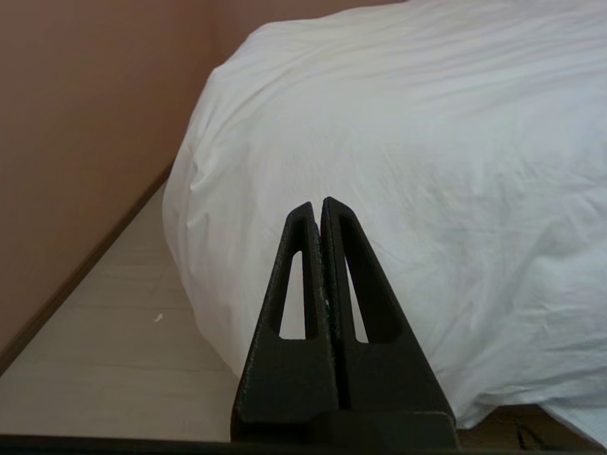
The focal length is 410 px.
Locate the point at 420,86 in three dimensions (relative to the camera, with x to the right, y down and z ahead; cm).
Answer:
(16.2, -19.7, 57.4)

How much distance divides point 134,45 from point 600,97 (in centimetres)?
169.4

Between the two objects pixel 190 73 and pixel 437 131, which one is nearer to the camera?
pixel 437 131

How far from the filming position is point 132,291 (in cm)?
120.1

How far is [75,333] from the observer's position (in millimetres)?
1088

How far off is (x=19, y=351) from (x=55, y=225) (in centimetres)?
36.9

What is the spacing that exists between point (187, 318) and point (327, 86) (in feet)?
2.58

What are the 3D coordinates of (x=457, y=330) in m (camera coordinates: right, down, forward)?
(0.177, 0.117, 0.473)

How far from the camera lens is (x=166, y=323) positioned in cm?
110.5

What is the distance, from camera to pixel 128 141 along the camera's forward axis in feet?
5.21

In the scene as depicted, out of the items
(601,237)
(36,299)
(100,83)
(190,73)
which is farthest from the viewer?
(190,73)

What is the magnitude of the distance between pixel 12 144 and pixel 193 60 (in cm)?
145.9

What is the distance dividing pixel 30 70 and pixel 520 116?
1.25 metres

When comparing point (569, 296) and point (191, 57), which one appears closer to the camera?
point (569, 296)

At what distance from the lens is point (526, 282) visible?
46.0cm

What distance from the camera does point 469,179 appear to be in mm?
472

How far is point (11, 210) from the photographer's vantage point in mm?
1028

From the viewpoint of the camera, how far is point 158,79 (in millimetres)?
1865

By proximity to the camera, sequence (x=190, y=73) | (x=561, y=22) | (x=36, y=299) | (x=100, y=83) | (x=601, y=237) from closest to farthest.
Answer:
(x=601, y=237) < (x=561, y=22) < (x=36, y=299) < (x=100, y=83) < (x=190, y=73)

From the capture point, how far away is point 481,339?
0.47 metres

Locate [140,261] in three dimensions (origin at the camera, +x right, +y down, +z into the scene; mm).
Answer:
(-529, 109, 1302)

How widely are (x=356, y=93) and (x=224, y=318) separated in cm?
35.9

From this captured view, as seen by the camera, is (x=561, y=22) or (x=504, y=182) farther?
(x=561, y=22)
